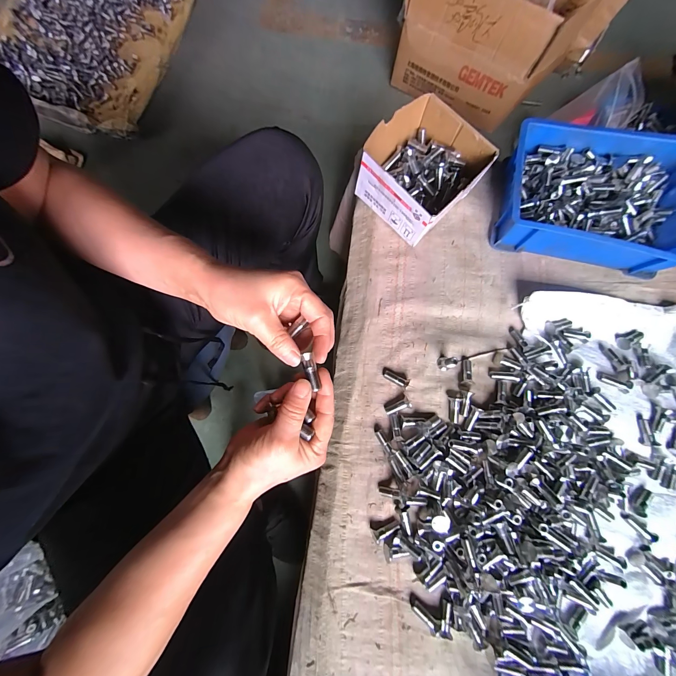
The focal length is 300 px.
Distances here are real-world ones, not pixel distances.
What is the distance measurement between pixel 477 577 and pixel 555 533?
10.9cm

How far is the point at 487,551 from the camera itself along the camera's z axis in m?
0.361

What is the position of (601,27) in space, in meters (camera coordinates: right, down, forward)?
(0.707, -0.832, 0.802)

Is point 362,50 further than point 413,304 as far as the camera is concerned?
Yes

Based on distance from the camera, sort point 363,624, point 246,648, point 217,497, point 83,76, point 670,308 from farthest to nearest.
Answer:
point 83,76, point 670,308, point 363,624, point 246,648, point 217,497

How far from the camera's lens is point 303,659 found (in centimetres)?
36.0

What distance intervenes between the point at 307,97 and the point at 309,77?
74 mm

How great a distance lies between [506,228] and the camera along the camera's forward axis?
43.0cm

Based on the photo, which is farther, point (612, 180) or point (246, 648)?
point (612, 180)

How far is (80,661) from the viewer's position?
0.663 feet

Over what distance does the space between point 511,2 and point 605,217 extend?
622 mm

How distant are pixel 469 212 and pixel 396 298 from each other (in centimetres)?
19.5

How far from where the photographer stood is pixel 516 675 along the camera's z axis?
1.132 ft

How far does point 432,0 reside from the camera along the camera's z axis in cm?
72.2

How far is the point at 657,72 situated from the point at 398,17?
0.977 metres

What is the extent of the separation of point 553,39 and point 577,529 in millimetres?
990

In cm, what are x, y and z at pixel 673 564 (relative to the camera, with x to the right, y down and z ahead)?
(43.5, 29.3, 38.7)

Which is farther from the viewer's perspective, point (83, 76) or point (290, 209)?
point (83, 76)

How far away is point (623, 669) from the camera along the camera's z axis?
0.362 m

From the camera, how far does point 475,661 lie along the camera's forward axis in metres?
0.358

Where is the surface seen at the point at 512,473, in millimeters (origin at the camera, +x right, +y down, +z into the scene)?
(227, 176, 388)

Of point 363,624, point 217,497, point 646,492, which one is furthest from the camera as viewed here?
point 646,492

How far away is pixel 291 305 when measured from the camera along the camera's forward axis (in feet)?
0.839
